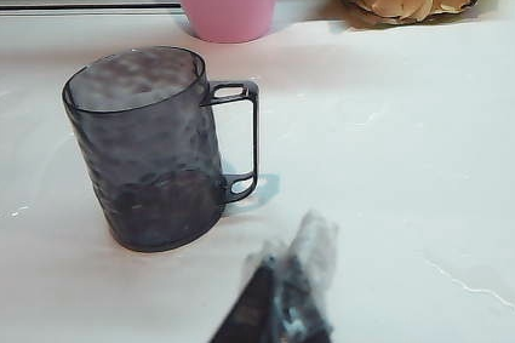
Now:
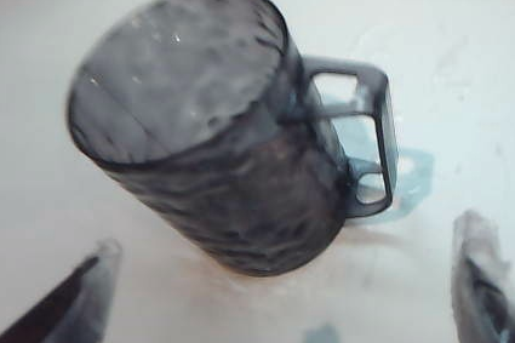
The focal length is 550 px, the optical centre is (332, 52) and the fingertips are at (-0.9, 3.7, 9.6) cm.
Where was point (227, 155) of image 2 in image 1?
[155, 114]
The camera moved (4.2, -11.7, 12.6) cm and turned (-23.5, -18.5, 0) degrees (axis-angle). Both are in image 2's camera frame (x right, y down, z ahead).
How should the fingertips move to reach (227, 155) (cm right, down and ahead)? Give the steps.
Match in image 1: (155, 114)
Lens distortion: small
Without the rotation = (155, 114) rotated by (23.5, 18.5, 0) degrees = (338, -116)
Parallax in y = -116 - 155 = -271 px
Pixels from centre = -116 - 52 = -168 px
Depth = (focal length * move down - pixels from centre * move ahead) / parallax = (550 * (-11.7) - (-168) * 12.6) / (-271) = (-6435 - (-2116.8)) / (-271) = -4318.2 / (-271) = 15.9 cm
Right of the camera = (x - centre x) * depth / focal length = (227 - 332) * 15.9 / 550 = -3.0 cm
Down from the camera = (y - centre y) * depth / focal length = (155 - 52) * 15.9 / 550 = 3.0 cm
From the fingertips = (right, down, depth) - fingertips = (-3.0, 3.0, 15.9) - (-0.9, 3.7, 9.6) = (-2.1, -0.7, 6.3) cm
Is that point where the fingertips would close? no
